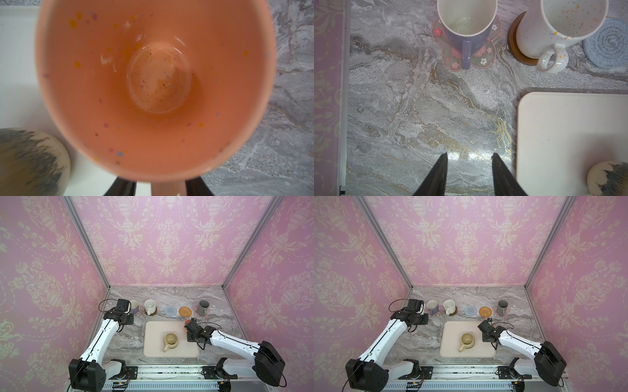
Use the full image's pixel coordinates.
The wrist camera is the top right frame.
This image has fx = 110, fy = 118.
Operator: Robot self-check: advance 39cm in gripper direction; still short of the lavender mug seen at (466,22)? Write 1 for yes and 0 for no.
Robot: 0
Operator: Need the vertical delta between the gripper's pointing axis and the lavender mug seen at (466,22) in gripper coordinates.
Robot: 11.5cm up
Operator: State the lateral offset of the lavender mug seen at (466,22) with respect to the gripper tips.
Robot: 0.3cm left
